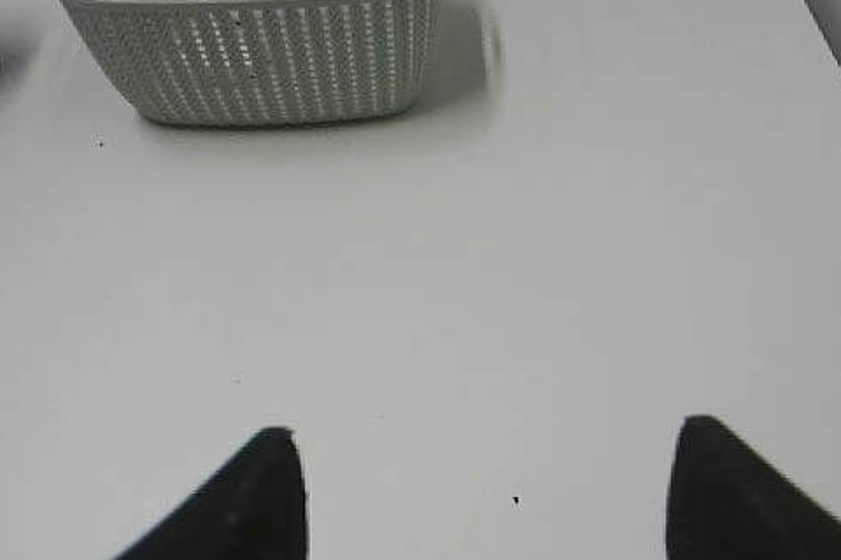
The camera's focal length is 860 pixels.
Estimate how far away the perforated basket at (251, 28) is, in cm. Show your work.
True size: about 18.6 cm
Edges: (74, 26), (438, 26)
Size in the image = 438 - 74 = 364 px
Depth = focal length * true size / size in the image = 860 * 18.6 / 364 = 43.9 cm
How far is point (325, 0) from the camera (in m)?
0.429
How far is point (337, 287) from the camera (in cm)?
42.9
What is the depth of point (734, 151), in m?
0.488
